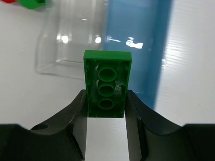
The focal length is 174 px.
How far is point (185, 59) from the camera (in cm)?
27.0
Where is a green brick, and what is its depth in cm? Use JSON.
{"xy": [107, 84], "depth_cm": 12.4}
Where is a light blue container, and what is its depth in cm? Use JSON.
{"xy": [142, 25], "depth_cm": 26.2}
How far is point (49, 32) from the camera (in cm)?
27.1
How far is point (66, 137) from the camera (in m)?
0.066
